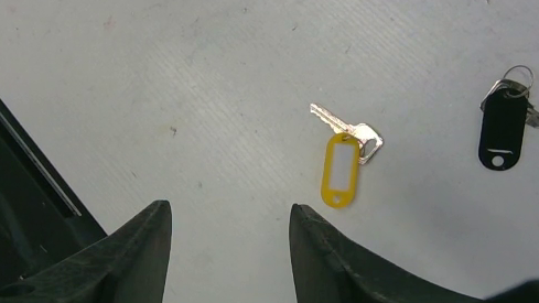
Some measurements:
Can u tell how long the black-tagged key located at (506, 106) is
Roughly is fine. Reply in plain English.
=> In the real world, the longest dimension of the black-tagged key located at (506, 106) is about 5 cm.
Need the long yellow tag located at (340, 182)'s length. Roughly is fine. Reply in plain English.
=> The longest measurement of the long yellow tag located at (340, 182) is around 5 cm.
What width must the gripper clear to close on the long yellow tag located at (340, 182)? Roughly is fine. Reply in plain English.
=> From the image, the width of the long yellow tag located at (340, 182) is estimated at 2 cm.
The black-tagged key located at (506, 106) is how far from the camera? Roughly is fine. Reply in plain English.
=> In this image, the depth of the black-tagged key located at (506, 106) is roughly 25 cm.
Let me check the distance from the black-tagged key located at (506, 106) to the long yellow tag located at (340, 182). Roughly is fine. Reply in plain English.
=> The distance of the black-tagged key located at (506, 106) from the long yellow tag located at (340, 182) is about 11 cm.
